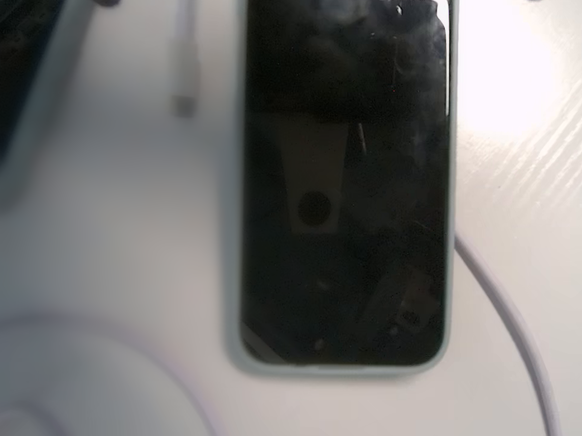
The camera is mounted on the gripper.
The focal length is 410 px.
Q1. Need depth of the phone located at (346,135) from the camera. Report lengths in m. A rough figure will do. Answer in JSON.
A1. {"estimate_m": 0.14}

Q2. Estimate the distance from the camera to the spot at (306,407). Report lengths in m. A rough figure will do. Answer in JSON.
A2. {"estimate_m": 0.15}

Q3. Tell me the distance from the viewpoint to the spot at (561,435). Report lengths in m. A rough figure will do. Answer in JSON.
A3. {"estimate_m": 0.14}

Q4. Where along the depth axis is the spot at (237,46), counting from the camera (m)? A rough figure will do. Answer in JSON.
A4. {"estimate_m": 0.15}

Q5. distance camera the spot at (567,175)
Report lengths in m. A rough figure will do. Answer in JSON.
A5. {"estimate_m": 0.14}

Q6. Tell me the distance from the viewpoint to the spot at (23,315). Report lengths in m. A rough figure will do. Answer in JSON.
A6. {"estimate_m": 0.16}

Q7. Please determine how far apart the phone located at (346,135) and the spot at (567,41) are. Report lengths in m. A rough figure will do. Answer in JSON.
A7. {"estimate_m": 0.09}

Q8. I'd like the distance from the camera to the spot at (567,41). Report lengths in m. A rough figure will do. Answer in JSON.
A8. {"estimate_m": 0.14}

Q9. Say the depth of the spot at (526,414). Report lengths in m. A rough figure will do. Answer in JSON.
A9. {"estimate_m": 0.14}

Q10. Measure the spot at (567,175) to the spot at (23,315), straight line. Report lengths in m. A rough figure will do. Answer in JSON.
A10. {"estimate_m": 0.20}

